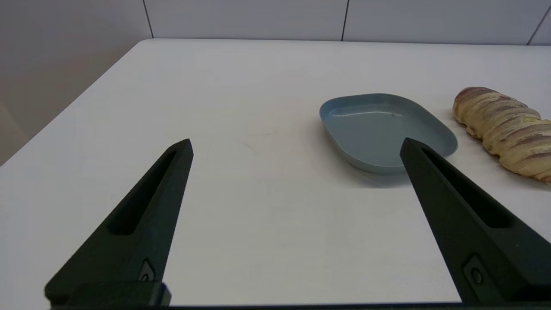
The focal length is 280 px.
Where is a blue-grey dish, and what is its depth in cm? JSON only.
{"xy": [370, 121], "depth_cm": 35.0}
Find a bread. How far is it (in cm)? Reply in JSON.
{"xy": [500, 121], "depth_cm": 29.8}
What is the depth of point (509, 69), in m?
0.495
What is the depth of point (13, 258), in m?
0.210
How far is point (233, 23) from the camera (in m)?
0.573
